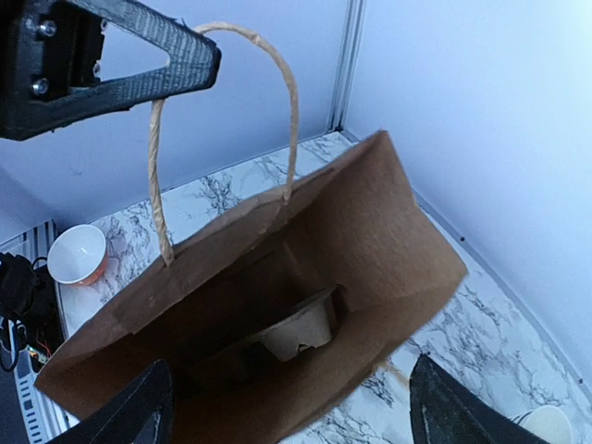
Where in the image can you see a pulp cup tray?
[301, 328]

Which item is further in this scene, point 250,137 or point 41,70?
point 250,137

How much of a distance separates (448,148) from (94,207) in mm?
742

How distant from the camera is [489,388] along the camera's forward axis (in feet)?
1.277

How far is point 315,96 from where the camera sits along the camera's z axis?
0.733m

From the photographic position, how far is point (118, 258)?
20.10 inches

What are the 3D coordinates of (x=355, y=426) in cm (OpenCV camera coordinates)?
(9.1, 28.0, 36.2)

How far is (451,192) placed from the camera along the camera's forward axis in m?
0.593

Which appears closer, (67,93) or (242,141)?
(67,93)

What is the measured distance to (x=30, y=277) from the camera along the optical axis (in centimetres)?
35.2

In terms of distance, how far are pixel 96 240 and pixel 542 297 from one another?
816 mm

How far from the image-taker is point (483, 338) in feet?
1.467

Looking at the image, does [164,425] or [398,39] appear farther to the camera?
[398,39]

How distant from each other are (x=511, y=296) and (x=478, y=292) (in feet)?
0.274

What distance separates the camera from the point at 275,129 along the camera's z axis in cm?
74.4

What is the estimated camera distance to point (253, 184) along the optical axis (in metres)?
0.643

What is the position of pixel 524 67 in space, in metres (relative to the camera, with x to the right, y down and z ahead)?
(0.363, -0.234, 0.359)

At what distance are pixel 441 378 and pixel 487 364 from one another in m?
0.483
